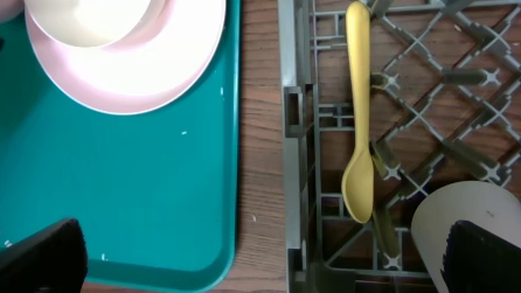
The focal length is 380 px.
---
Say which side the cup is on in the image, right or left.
right
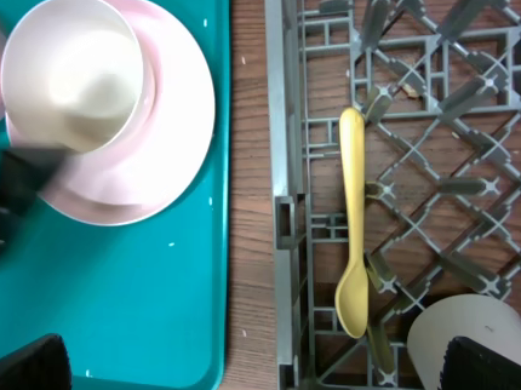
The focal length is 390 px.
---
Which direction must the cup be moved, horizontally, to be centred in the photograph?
right
